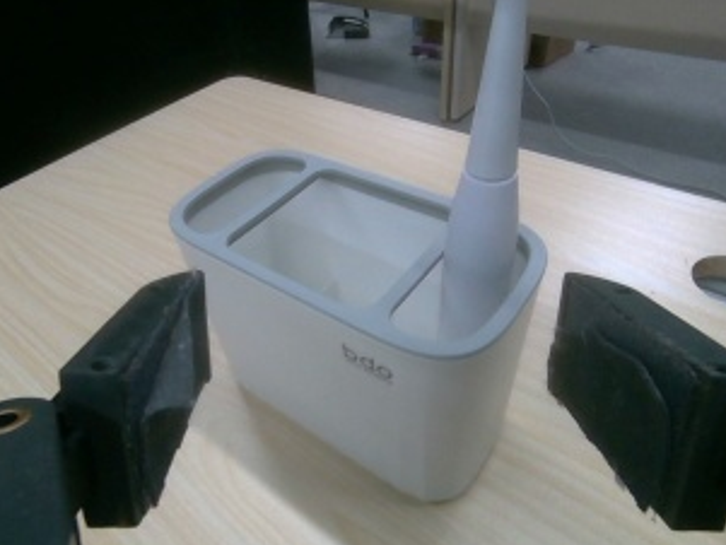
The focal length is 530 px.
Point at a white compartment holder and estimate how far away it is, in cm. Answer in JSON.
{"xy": [309, 237], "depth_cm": 27.4}
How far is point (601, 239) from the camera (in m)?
0.361
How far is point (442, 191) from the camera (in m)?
0.422
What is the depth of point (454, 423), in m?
0.188
